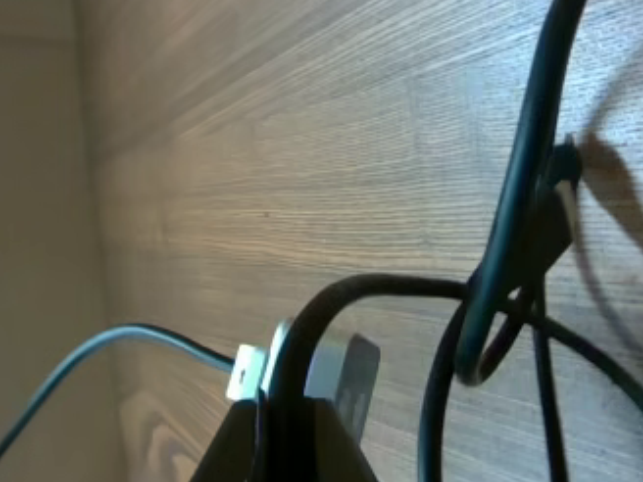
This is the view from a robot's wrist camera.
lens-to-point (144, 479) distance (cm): 79.5
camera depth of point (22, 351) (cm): 77.6
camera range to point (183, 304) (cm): 59.7
